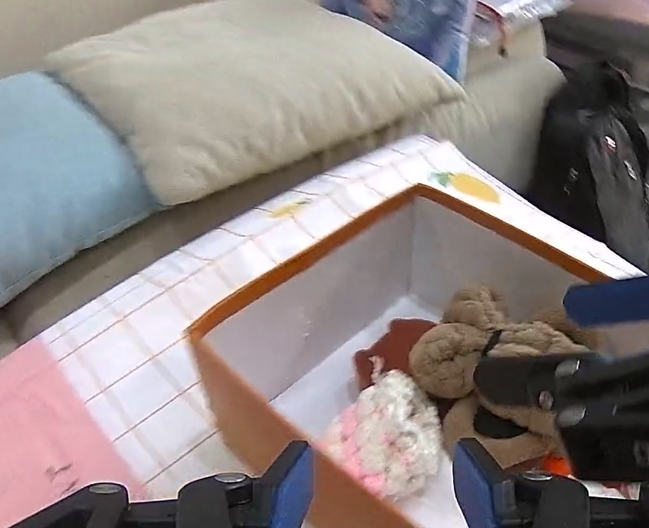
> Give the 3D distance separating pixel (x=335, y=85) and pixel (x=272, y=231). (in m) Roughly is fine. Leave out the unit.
0.22
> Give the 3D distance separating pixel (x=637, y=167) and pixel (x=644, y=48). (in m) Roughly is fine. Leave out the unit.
0.57
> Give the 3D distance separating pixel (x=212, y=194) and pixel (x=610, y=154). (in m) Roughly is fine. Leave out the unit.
0.70
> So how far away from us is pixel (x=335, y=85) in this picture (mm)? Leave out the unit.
668
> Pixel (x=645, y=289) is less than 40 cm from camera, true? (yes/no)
Yes
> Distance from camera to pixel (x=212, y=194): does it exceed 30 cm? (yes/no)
Yes
